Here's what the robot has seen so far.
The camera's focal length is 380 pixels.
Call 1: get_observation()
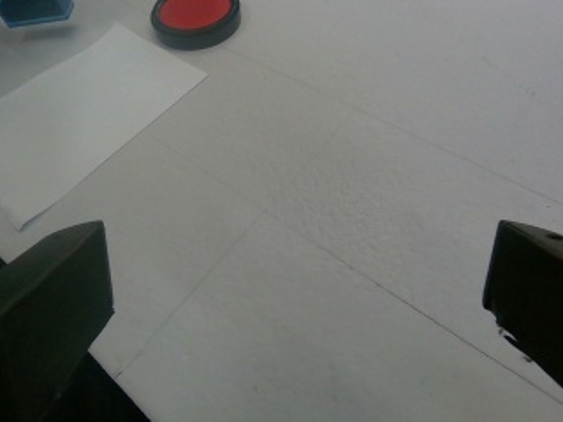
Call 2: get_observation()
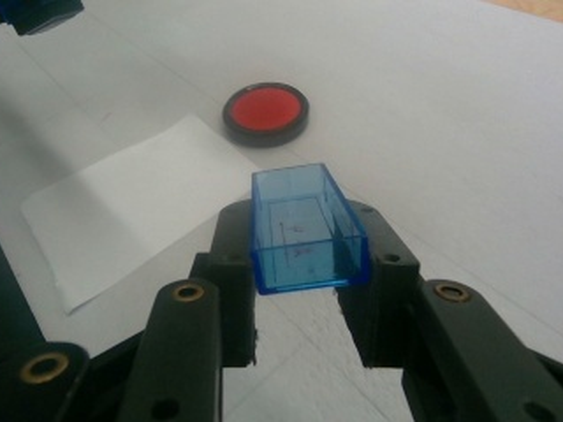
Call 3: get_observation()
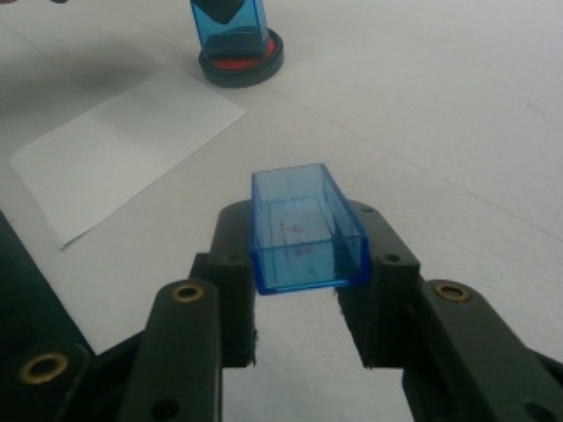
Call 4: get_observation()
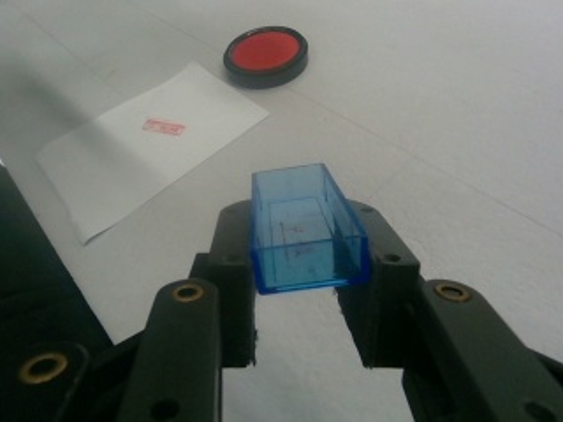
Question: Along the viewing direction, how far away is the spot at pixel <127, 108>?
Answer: 30.5 cm

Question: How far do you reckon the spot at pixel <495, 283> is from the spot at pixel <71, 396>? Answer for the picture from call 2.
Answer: 21.9 cm

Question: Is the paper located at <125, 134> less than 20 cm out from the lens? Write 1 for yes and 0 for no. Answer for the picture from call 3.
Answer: 0

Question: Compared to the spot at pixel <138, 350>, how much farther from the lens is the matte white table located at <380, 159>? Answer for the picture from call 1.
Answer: 4.9 cm

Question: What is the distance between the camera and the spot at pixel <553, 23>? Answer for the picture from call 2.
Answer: 37.7 cm

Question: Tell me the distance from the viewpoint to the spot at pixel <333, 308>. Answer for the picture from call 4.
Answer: 19.0 cm

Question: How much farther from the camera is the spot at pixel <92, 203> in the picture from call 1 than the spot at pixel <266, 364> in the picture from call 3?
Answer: 3.8 cm

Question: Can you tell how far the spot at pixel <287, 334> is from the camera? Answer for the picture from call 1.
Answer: 17.3 cm

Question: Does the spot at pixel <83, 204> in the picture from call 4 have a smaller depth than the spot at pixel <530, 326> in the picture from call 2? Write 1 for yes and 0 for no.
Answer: 0

